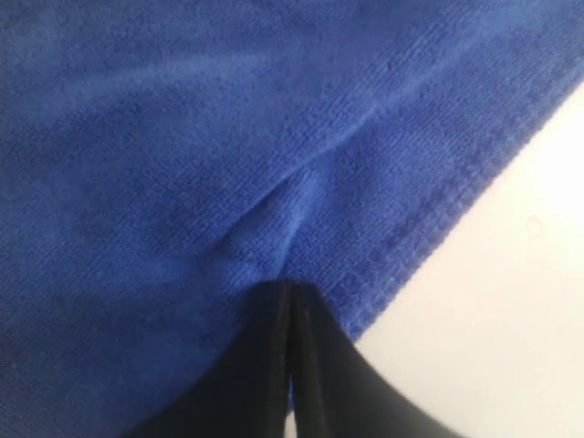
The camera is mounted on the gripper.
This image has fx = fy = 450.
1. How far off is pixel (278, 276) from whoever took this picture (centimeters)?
About 11.2 cm.
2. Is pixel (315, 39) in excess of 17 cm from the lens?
no
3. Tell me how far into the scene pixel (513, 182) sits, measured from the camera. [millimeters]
That's 126 mm.
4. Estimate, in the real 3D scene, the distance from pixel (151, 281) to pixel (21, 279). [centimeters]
3.1 cm
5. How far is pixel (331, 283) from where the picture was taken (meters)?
About 0.111 m from the camera.
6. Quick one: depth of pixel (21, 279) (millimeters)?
Approximately 110 mm.
